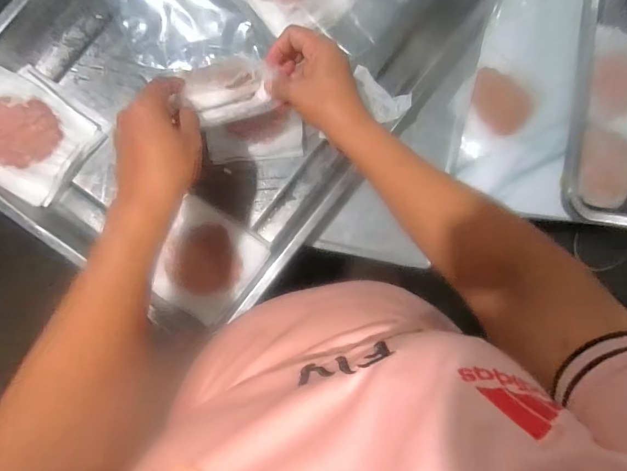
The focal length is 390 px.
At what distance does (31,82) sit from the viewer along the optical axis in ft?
1.489

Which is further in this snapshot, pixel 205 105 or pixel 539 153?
pixel 539 153

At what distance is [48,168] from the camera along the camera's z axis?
455mm

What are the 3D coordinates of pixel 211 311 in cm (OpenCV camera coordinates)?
(-11.8, 8.8, 45.9)

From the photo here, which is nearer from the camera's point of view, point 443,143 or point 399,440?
point 399,440

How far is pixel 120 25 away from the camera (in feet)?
1.546

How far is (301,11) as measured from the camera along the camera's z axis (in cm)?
45.0

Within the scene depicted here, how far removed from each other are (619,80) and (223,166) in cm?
54.6

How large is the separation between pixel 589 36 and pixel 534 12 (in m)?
0.081

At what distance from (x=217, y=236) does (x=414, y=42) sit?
350 mm

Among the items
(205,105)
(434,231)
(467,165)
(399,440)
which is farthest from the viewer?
(467,165)

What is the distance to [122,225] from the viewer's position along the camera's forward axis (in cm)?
30.1

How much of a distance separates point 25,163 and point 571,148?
68.3 cm

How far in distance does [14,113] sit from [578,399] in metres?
0.572

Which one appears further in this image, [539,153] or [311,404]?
[539,153]

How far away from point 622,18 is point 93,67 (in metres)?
0.706

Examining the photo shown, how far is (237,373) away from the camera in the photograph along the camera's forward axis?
10.27 inches

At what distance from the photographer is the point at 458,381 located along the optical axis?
7.02 inches

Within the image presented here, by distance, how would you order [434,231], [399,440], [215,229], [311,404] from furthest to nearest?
[215,229] > [434,231] > [311,404] > [399,440]

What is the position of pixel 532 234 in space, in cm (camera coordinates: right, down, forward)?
(16.9, -0.1, 28.7)

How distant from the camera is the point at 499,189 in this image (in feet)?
1.739

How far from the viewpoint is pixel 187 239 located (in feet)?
1.513

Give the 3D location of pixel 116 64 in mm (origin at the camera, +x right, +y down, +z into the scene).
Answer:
(-235, -206, 481)
